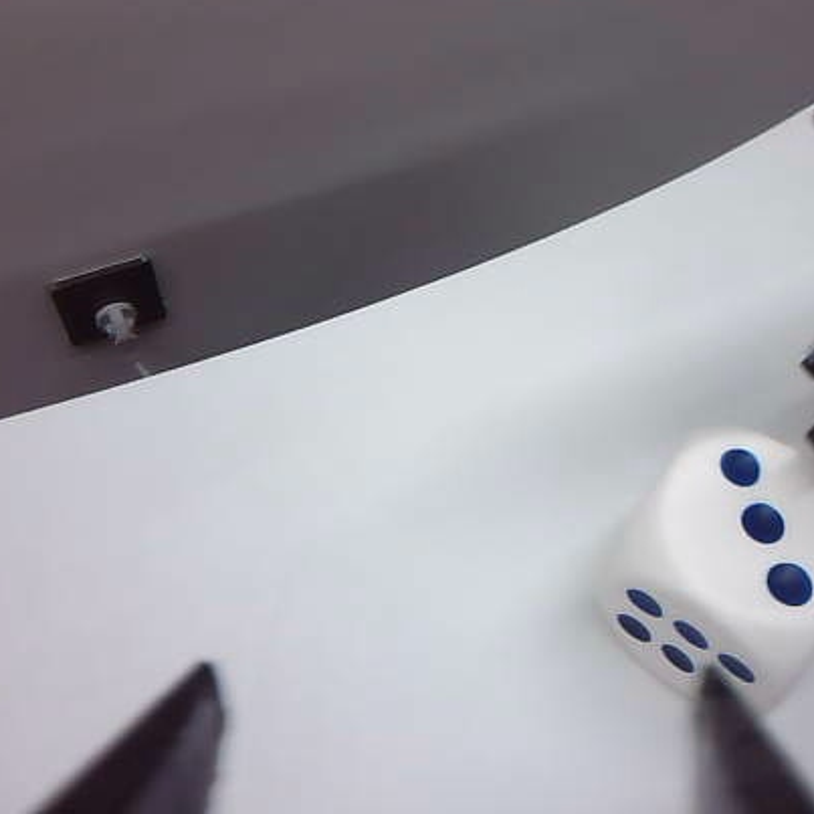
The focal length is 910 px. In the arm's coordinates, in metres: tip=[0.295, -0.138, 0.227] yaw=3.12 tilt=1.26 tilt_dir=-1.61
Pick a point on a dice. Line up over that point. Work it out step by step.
Dice: pixel (740, 560)
Where the gripper would land: below the picture
Offset right in the picture ~ 0.091 m
Offset up in the picture ~ 0.128 m
Picture right, in the arm's axes = (cos(yaw), sin(yaw)) = (cos(3.12), sin(3.12)) = (-1.000, 0.022)
Picture up, in the arm's axes = (-sin(yaw), cos(yaw)) = (-0.022, -1.000)
Move = offset right * picture right + offset up * picture up = 0.091 * (-1.000, 0.022) + 0.128 * (-0.022, -1.000) = (-0.094, -0.126) m
New position = tip + move = (0.295, -0.138) + (-0.094, -0.126) = (0.201, -0.264) m
Length of the move = sqrt((-0.094)**2 + (-0.126)**2) = 0.157 m
Lined up before moving (within 0.02 m)? 0.157 >= 0.02, so no
